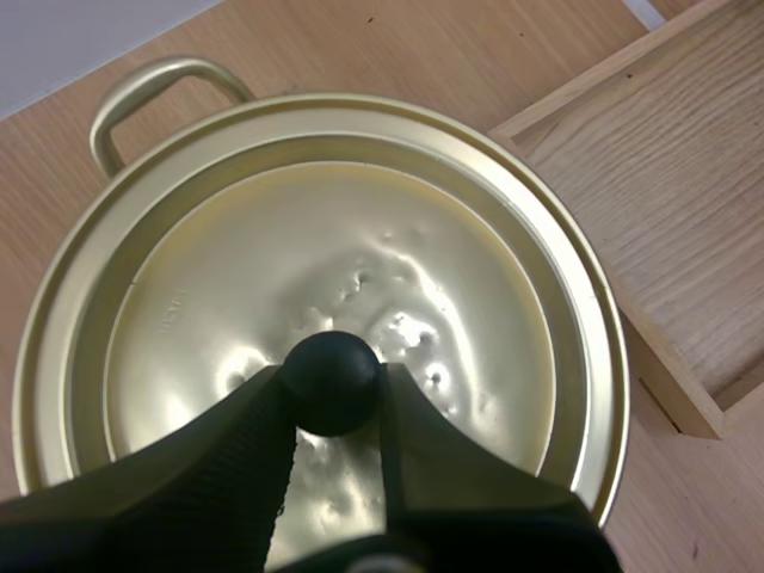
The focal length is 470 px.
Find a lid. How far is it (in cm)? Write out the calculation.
Position in the image: (288, 220)
Opposite edges: (45, 285), (617, 317)
Apparent size = sqrt((617 - 45)^2 + (317 - 285)^2) = 573 px
True size: about 16.7 cm
Distance = focal length * true size / apparent size = 470 * 16.7 / 573 = 13.7 cm
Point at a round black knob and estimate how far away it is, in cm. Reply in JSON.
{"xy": [330, 373], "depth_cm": 12.1}
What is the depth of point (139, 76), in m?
0.135
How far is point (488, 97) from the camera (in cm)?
24.0
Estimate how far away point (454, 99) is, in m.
0.239
